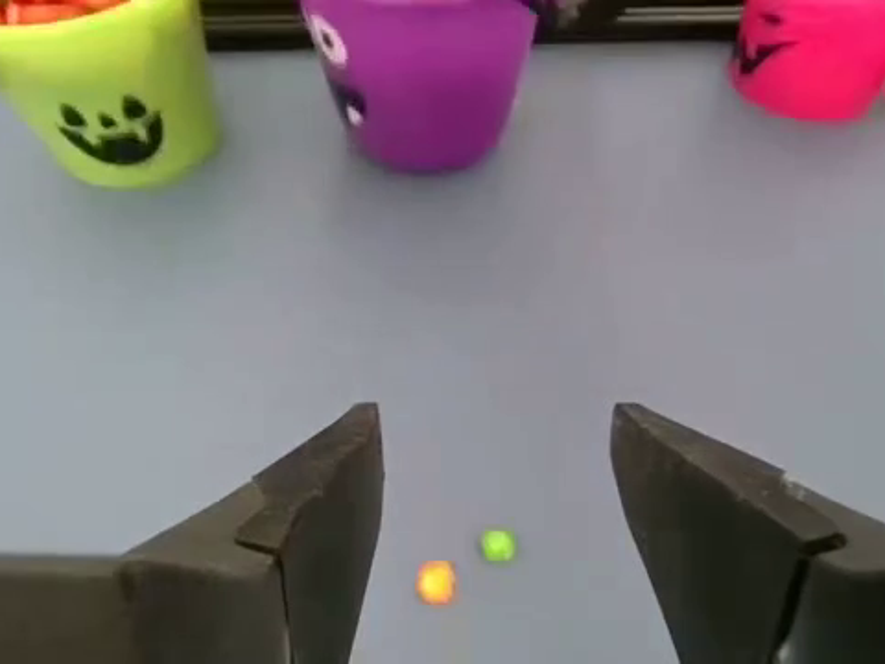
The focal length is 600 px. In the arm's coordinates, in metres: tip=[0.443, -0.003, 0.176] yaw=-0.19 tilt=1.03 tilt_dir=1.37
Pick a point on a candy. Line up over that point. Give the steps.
Candy: pixel (437, 578)
Going straight down, the gripper lands at: (469, 648)
Offset right in the picture ≈ -0.012 m
Offset up in the picture ≈ 0.026 m
Picture right, in the arm's axes = (cos(yaw), sin(yaw)) = (cos(-0.19), sin(-0.19)) = (0.982, -0.189)
Picture up, in the arm's axes = (-sin(yaw), cos(yaw)) = (0.189, 0.982)
Move = offset right * picture right + offset up * picture up = -0.012 * (0.982, -0.189) + 0.026 * (0.189, 0.982) = (-0.007, 0.028) m
New position = tip + move = (0.443, -0.003) + (-0.007, 0.028) = (0.436, 0.025) m
Distance to move = sqrt((-0.007)^2 + 0.028^2) = 0.029 m
Lined up before the move (within 0.02 m)? 0.029 >= 0.02, so no
